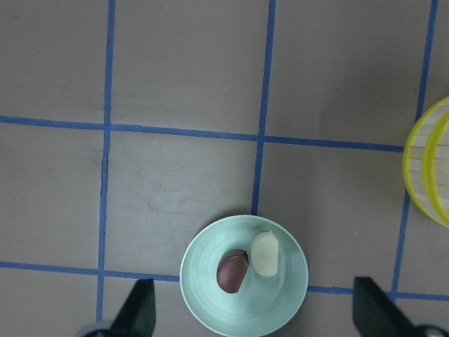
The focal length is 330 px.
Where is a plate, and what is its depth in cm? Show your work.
Pixel: (265, 302)
Edge pixels: (179, 276), (307, 276)
Size in the image = 307 - 179 = 128 px
True size ≈ 20.0 cm
Depth = focal length × true size / size in the image = 330 × 20.0 / 128 = 51.6 cm
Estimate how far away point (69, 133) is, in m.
0.512
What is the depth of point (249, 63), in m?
0.491
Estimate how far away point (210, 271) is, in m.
0.535
